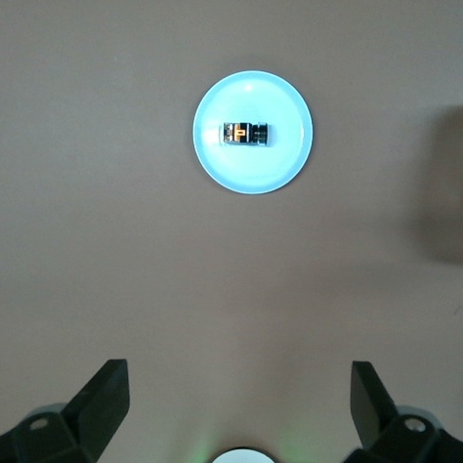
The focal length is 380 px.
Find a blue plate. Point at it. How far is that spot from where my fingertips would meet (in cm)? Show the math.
Where the fingertips would meet: pixel (240, 381), depth ~ 16.4 cm
Blue plate: pixel (251, 97), depth ~ 58.6 cm
Ahead = object depth - fingertip depth = 58.6 - 16.4 = 42.2 cm
Right of the fingertips ~ -0.9 cm
Down from the fingertips ~ -28.2 cm
Straight-line distance = sqrt(ahead**2 + right**2 + down**2) = sqrt(42.2**2 + (-0.9)**2 + (-28.2)**2) = 50.8 cm
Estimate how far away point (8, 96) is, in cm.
59.9
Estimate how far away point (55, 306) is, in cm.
66.5
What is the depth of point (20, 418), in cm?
70.9
